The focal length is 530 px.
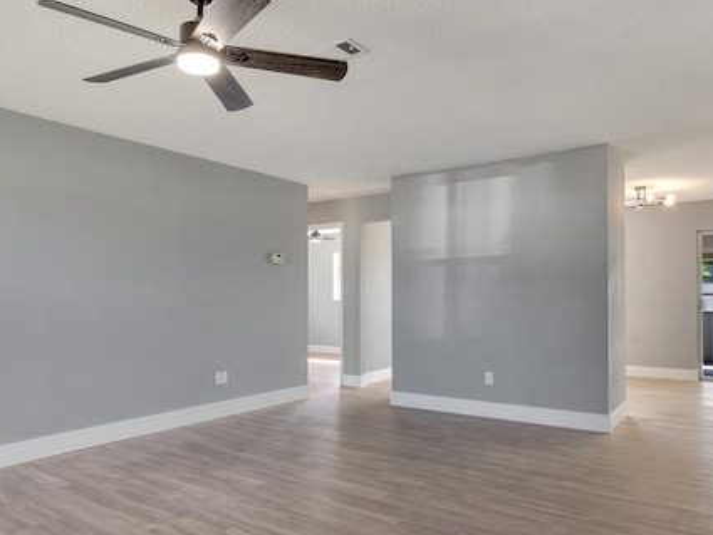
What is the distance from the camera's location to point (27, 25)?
100 inches

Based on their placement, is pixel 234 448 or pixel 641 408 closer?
pixel 234 448

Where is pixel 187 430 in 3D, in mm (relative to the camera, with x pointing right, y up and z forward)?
(-1568, -1505, 4697)

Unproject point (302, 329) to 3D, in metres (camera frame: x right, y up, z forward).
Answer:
(-0.67, -0.77, 6.40)

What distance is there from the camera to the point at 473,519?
2911 millimetres

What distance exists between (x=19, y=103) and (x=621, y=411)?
5.87 metres

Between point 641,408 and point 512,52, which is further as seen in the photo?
point 641,408

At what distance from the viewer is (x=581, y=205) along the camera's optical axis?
5106mm

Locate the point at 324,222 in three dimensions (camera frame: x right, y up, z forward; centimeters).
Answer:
(-48, 65, 773)

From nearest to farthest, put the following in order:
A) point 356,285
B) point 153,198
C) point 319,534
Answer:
point 319,534
point 153,198
point 356,285

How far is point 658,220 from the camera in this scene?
27.1ft

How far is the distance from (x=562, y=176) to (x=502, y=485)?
9.86 ft

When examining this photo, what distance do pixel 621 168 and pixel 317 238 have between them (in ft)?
19.7

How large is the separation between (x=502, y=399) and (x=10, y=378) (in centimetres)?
440

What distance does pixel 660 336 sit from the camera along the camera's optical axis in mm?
8134

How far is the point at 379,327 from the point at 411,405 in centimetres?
190

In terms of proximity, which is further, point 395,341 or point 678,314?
point 678,314

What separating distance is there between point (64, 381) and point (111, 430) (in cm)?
61

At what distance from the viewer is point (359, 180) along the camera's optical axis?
6372 millimetres

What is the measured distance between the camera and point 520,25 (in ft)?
8.97

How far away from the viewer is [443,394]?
18.9ft

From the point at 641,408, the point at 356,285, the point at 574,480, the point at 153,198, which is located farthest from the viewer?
the point at 356,285

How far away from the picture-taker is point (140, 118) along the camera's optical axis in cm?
396
